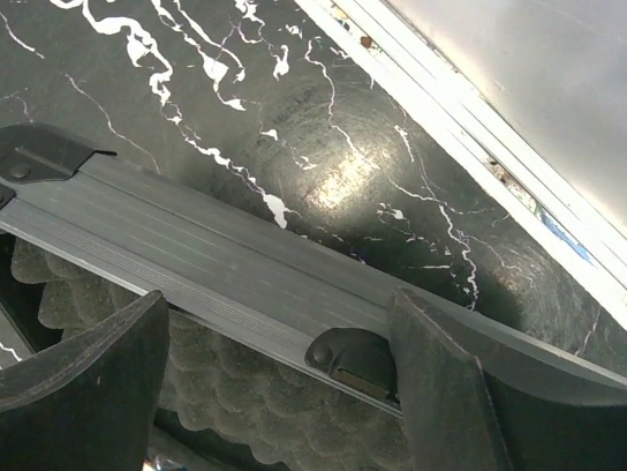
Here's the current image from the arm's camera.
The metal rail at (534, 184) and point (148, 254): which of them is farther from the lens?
the metal rail at (534, 184)

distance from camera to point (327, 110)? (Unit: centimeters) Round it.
35 centimeters

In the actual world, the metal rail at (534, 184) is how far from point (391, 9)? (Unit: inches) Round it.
6 inches

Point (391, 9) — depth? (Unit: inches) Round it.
14 inches

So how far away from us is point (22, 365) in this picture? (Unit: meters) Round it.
0.09 meters

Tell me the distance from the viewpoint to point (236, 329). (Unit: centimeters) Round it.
15 centimeters

